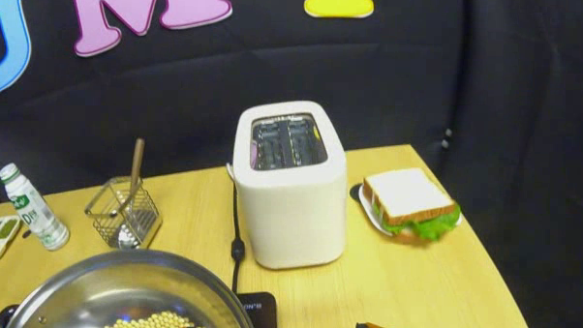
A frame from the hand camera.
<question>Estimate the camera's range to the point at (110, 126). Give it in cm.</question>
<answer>66.2</answer>
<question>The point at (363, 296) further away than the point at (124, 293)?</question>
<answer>yes</answer>
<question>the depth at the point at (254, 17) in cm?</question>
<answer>59.0</answer>
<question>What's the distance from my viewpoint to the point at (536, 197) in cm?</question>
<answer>60.5</answer>
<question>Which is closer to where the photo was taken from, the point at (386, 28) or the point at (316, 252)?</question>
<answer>point at (316, 252)</answer>
